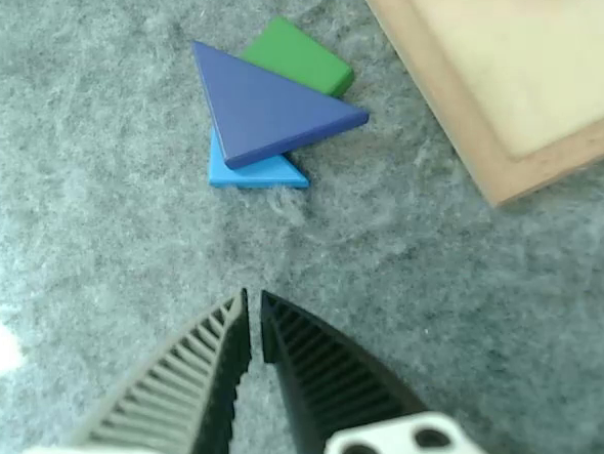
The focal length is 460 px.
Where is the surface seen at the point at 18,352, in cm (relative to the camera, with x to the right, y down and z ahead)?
(-9.8, 4.3, 16.0)

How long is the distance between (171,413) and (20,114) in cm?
15.1

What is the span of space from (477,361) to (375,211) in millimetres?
54

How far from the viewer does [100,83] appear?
0.581 feet

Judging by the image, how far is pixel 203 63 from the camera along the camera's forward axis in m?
0.148

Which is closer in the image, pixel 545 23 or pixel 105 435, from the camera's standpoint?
pixel 105 435

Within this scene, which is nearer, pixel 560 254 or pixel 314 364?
pixel 314 364

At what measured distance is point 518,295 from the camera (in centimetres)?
14.1

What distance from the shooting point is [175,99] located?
17.0cm

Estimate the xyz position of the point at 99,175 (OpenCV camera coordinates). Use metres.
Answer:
(-0.074, -0.019, 0.168)

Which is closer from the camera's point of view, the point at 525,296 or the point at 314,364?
the point at 314,364

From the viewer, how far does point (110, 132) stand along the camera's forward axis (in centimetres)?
17.1

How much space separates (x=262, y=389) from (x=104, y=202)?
0.086 meters

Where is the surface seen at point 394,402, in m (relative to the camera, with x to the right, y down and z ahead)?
(0.017, 0.032, 0.087)

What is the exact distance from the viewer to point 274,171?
5.75 inches

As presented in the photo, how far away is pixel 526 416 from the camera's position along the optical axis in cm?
13.6

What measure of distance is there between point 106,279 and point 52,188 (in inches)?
1.65

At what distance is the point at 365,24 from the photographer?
161mm

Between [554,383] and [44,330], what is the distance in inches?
6.44

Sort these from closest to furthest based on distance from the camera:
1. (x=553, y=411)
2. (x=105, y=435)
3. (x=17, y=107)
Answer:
(x=105, y=435)
(x=553, y=411)
(x=17, y=107)

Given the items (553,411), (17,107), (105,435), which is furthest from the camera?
(17,107)

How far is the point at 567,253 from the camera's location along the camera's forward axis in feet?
0.464

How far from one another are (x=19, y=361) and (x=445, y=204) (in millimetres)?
153
